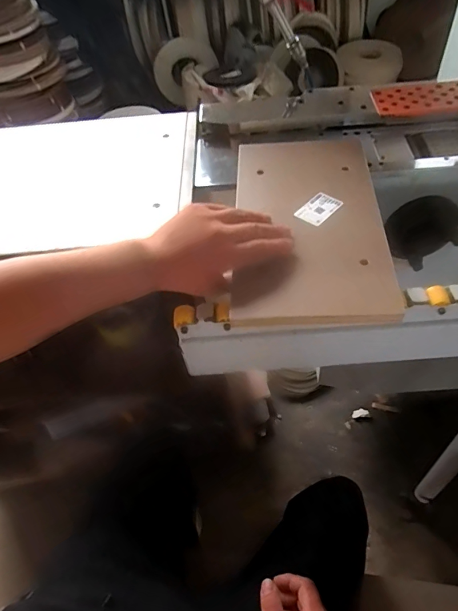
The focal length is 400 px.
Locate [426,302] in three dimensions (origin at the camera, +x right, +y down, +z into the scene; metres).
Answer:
(0.228, -0.003, 0.441)

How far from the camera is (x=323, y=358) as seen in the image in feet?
1.649

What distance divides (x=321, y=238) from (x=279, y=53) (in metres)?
2.428

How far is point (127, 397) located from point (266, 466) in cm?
48.6

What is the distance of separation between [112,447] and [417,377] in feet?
3.195

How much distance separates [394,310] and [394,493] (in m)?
0.906

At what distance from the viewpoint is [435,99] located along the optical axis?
58.0 cm

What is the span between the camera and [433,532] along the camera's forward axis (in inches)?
42.18

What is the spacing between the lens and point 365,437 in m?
1.188

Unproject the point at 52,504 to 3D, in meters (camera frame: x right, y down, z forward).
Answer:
(-0.549, 0.628, 1.246)

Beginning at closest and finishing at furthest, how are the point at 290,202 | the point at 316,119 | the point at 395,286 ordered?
the point at 395,286, the point at 290,202, the point at 316,119

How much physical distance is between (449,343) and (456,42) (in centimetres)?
106.6

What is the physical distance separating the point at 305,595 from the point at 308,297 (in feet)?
1.159

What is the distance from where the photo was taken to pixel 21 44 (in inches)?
83.07

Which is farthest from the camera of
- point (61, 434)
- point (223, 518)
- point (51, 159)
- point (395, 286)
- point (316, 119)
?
point (61, 434)

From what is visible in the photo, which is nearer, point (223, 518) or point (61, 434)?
point (223, 518)

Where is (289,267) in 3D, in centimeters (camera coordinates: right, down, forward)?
(7.5, -4.4, 48.0)

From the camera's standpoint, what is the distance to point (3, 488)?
126.2 cm

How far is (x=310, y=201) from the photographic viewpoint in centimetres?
54.6

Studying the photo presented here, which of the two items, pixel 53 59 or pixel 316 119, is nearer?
pixel 316 119

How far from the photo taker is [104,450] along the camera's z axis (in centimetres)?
126.9

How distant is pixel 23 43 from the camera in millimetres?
2117

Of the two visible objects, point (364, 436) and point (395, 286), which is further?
point (364, 436)
